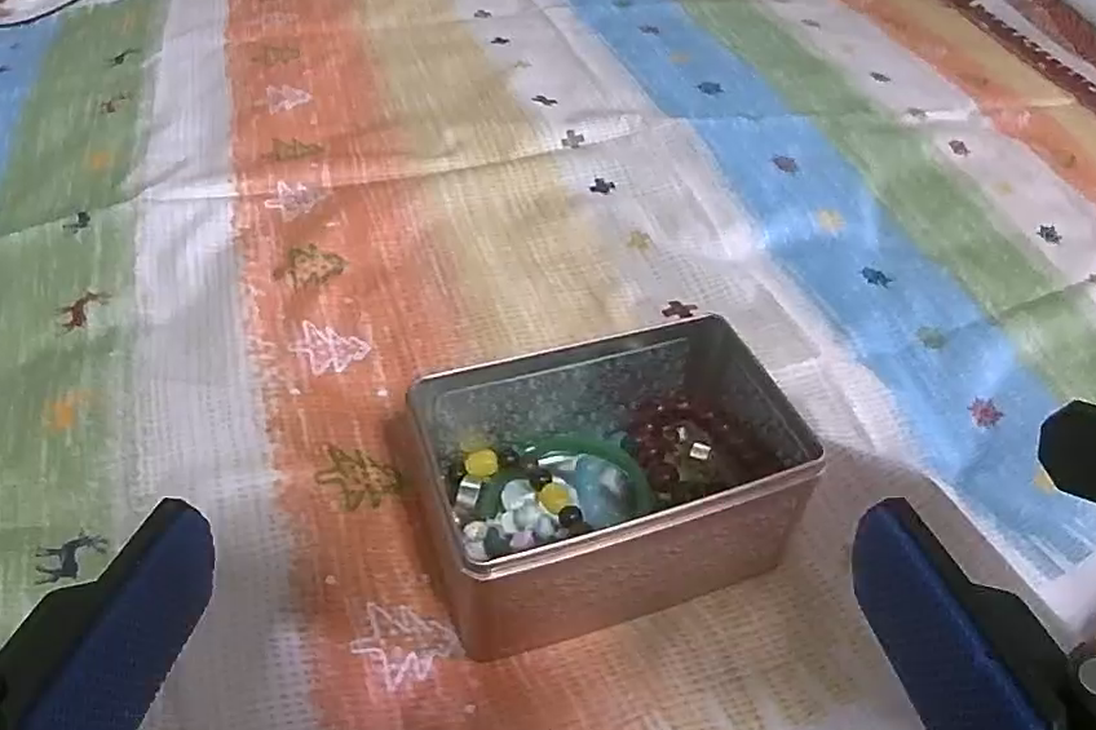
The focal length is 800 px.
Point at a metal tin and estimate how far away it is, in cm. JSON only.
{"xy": [549, 594], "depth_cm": 25.8}
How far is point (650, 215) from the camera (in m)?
0.491
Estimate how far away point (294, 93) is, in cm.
57.6
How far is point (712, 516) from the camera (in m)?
0.263
